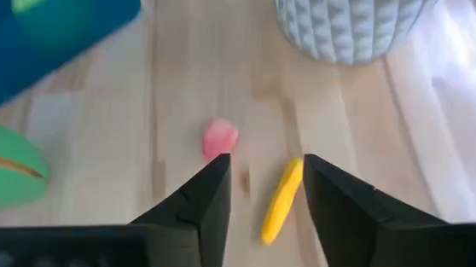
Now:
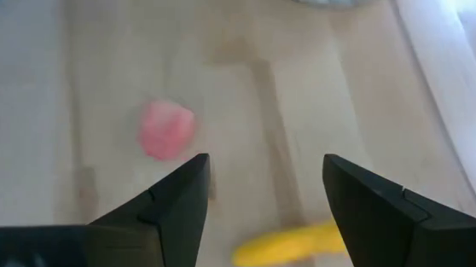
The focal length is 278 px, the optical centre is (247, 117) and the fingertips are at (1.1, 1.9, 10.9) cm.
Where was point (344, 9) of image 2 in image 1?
[348, 68]
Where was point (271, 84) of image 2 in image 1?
[294, 114]
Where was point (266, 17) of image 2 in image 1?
[292, 69]
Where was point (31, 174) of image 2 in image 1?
[121, 162]
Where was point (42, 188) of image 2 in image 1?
[127, 174]
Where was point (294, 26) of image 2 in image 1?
[312, 77]
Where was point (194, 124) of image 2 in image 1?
[238, 138]
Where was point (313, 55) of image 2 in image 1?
[324, 98]
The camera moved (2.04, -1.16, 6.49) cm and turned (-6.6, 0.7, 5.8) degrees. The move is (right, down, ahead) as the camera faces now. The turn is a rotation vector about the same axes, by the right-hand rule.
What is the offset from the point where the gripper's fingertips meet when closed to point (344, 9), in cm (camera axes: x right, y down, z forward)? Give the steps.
Match in image 1: (348, 68)
Lens distortion: small
Corrected for the turn = (348, 68) rotated by (6.6, -0.7, -5.8) degrees = (340, 24)
Shift in y = 24 - 9 = 15 px
Pixels from centre = 24 - 117 = -93 px
Depth = (focal length * move down - pixels from centre * move ahead) / shift = (278 * (-1.16) - (-93) * 6.49) / 15 = (-322.48 - (-603.57)) / 15 = 281.09 / 15 = 18.7 cm
Right of the camera = (x - centre x) * depth / focal length = (344 - 247) * 18.7 / 278 = 6.5 cm
Down from the camera = (y - centre y) * depth / focal length = (9 - 117) * 18.7 / 278 = -7.3 cm
Offset = (right, down, depth) - fingertips = (6.5, -7.3, 18.7) - (1.1, 1.9, 10.9) = (5.4, -9.2, 7.8) cm
Would the fingertips close on that exact spot? no
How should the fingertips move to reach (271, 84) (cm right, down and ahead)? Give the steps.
Match in image 1: (294, 114)
Lens distortion: small
Corrected for the turn = (294, 114) rotated by (6.6, -0.7, -5.8) degrees = (289, 77)
Shift in x = 289 - 271 = 18 px
Pixels from centre = 289 - 247 = 42 px
Depth = (focal length * move right - pixels from centre * move ahead) / shift = (278 * 2.04 - 42 * 6.49) / 18 = (567.12 - 272.58) / 18 = 294.54 / 18 = 16.4 cm
Right of the camera = (x - centre x) * depth / focal length = (271 - 247) * 16.4 / 278 = 1.4 cm
Down from the camera = (y - centre y) * depth / focal length = (84 - 117) * 16.4 / 278 = -1.9 cm
Offset = (right, down, depth) - fingertips = (1.4, -1.9, 16.4) - (1.1, 1.9, 10.9) = (0.3, -3.8, 5.5) cm
Would the fingertips close on that exact spot? no
